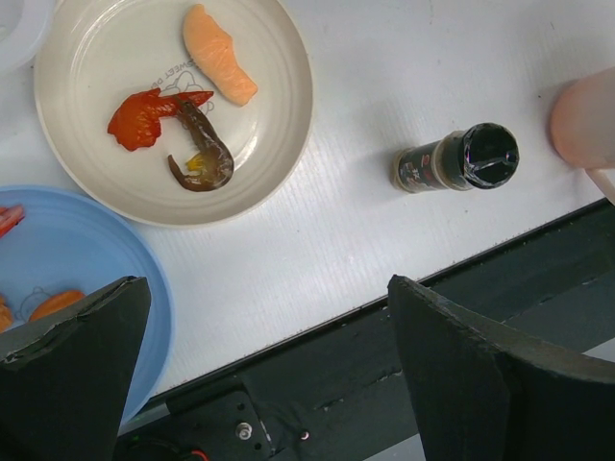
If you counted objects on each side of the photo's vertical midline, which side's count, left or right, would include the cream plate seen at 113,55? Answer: Left
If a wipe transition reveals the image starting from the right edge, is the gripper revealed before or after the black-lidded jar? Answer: After
